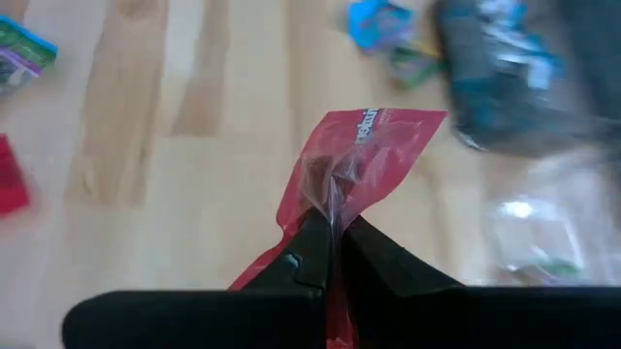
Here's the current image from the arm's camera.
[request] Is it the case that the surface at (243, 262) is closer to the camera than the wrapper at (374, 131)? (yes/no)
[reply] No.
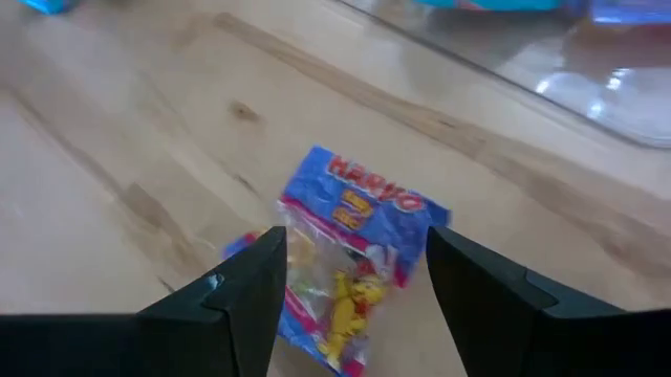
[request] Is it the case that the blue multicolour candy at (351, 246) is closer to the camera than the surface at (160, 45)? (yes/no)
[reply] Yes.
